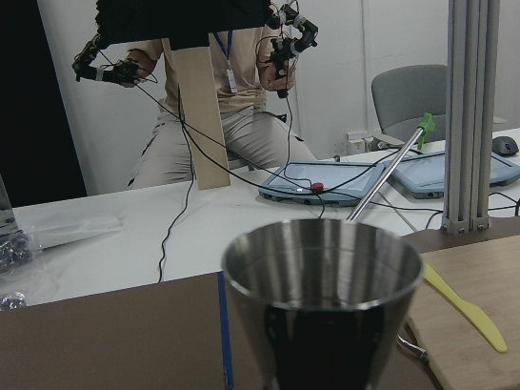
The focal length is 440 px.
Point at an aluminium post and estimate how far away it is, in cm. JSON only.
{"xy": [471, 75], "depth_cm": 62.3}
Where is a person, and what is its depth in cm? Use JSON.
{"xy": [219, 57], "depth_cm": 161.5}
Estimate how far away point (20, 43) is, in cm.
210.8
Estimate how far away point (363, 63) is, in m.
2.613
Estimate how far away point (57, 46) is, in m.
2.254
